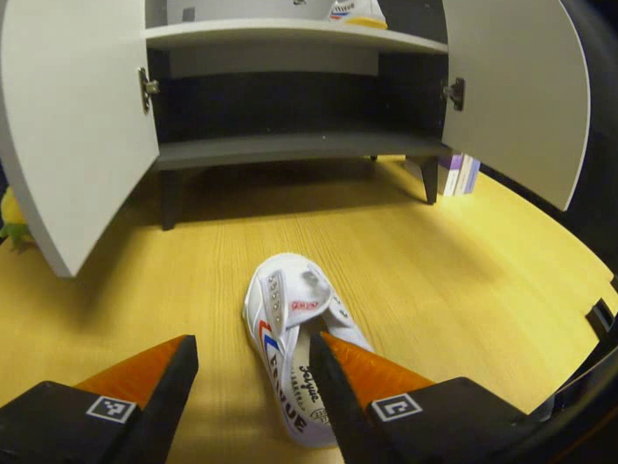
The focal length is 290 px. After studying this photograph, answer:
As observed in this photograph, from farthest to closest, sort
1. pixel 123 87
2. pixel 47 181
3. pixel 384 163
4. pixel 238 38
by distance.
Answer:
1. pixel 384 163
2. pixel 238 38
3. pixel 123 87
4. pixel 47 181

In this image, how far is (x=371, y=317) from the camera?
0.284 meters

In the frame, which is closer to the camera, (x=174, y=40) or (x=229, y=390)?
(x=229, y=390)

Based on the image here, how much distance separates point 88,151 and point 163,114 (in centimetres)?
32.8

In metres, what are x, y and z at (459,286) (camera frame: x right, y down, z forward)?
(0.199, 0.083, 0.322)

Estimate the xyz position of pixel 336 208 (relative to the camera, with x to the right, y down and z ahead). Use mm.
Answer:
(46, -43, 467)

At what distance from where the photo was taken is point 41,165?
98 mm

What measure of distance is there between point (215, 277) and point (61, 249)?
0.209 metres

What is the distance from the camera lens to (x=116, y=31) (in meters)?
0.152

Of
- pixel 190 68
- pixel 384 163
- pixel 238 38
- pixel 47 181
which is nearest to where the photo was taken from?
pixel 47 181

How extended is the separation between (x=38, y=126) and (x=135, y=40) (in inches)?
8.62

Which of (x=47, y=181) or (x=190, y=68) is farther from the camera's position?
(x=190, y=68)

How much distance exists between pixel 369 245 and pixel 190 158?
27.5cm

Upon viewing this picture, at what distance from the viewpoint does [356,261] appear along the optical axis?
358 mm

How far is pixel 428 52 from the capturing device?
35.0 centimetres

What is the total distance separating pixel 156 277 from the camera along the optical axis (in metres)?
0.310

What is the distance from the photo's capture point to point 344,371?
11.0 cm

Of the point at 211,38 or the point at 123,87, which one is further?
the point at 211,38

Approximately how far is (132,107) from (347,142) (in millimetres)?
302

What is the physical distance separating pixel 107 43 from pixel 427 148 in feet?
1.484

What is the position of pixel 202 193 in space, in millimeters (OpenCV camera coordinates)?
(-200, -81, 494)

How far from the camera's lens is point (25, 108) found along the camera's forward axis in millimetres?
74

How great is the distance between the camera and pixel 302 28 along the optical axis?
0.261m
